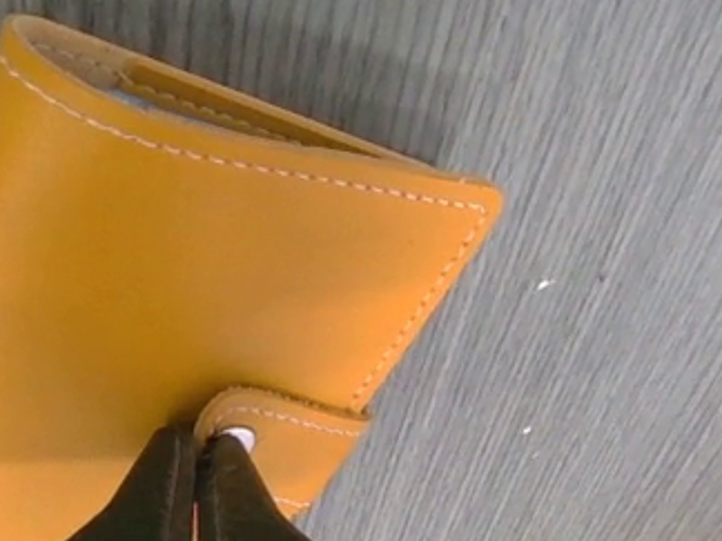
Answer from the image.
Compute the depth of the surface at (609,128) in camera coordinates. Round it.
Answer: About 0.17 m.
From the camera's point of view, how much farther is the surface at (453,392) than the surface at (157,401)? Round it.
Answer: About 0.06 m.
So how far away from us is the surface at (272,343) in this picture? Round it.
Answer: About 0.14 m.
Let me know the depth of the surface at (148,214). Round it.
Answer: About 0.11 m.
